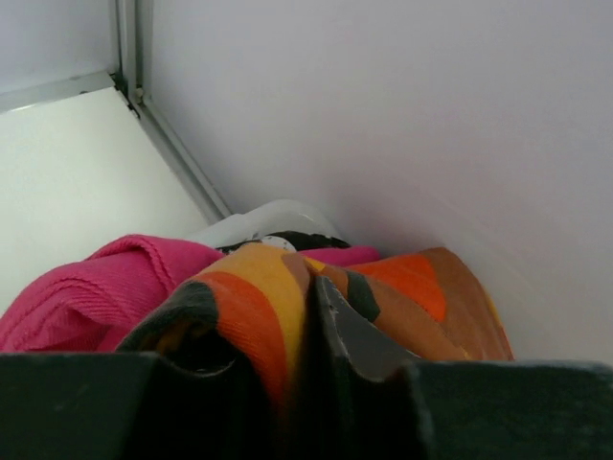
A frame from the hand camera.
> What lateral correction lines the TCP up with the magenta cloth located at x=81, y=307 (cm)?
left by 6.4 cm
